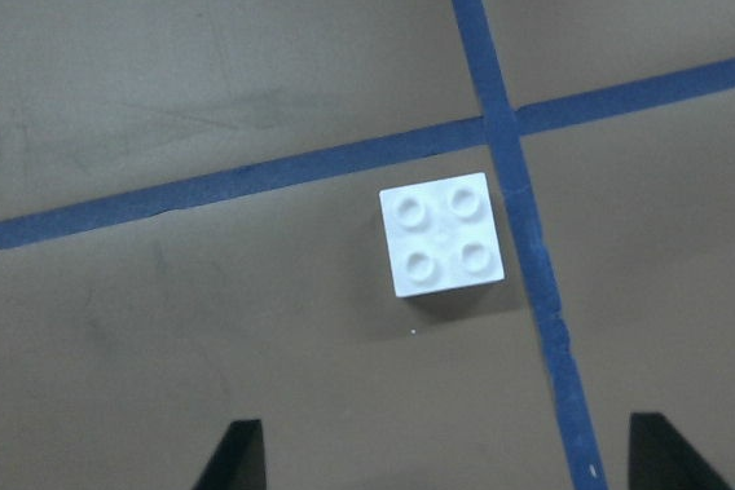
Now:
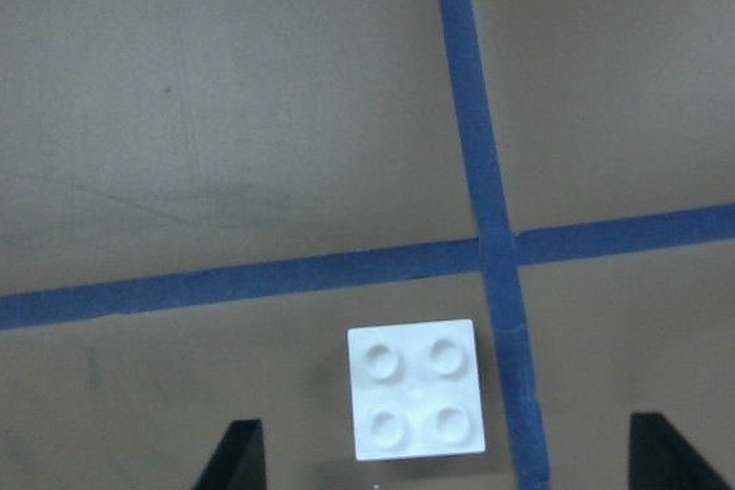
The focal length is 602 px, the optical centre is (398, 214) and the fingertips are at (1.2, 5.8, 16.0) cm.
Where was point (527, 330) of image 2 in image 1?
[532, 188]
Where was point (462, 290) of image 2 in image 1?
[472, 159]
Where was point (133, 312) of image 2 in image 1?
[189, 206]
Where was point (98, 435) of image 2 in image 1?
[168, 311]
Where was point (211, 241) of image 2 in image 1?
[251, 140]
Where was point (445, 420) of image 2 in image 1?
[469, 255]
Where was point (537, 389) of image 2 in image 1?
[545, 237]
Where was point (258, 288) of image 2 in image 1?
[295, 176]
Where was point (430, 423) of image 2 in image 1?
[456, 259]
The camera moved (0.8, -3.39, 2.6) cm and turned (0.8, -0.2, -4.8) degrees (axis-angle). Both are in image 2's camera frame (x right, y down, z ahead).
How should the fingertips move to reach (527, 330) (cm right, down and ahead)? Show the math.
Same point in image 1: (532, 188)
Lens distortion: small
With the camera's turn undone = (532, 188) rotated by (-0.8, 0.2, 4.8) degrees = (536, 208)
Shift in y = 208 - 330 = -122 px
Pixels from centre = 208 - 214 = -6 px
Depth = (focal length * move down - pixels from centre * move ahead) / shift = (602 * (-3.39) - (-6) * 2.6) / (-122) = (-2040.78 - (-15.6)) / (-122) = -2025.18 / (-122) = 16.6 cm
Right of the camera = (x - centre x) * depth / focal length = (527 - 398) * 16.6 / 602 = 3.6 cm
Down from the camera = (y - centre y) * depth / focal length = (330 - 214) * 16.6 / 602 = 3.2 cm
From the fingertips = (right, down, depth) - fingertips = (3.6, 3.2, 16.6) - (1.2, 5.8, 16.0) = (2.4, -2.6, 0.6) cm
Is that point where the fingertips would close? no
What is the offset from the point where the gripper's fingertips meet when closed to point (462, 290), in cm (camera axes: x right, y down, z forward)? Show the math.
Same point in image 1: (472, 159)
Lens distortion: small
With the camera's turn undone = (472, 159) rotated by (-0.8, 0.2, 4.8) degrees = (478, 174)
Shift in y = 174 - 290 = -116 px
Pixels from centre = 174 - 214 = -40 px
Depth = (focal length * move down - pixels from centre * move ahead) / shift = (602 * (-3.39) - (-40) * 2.6) / (-116) = (-2040.78 - (-104)) / (-116) = -1936.78 / (-116) = 16.7 cm
Right of the camera = (x - centre x) * depth / focal length = (462 - 398) * 16.7 / 602 = 1.8 cm
Down from the camera = (y - centre y) * depth / focal length = (290 - 214) * 16.7 / 602 = 2.1 cm
From the fingertips = (right, down, depth) - fingertips = (1.8, 2.1, 16.7) - (1.2, 5.8, 16.0) = (0.6, -3.7, 0.7) cm
Is that point where the fingertips would close? no
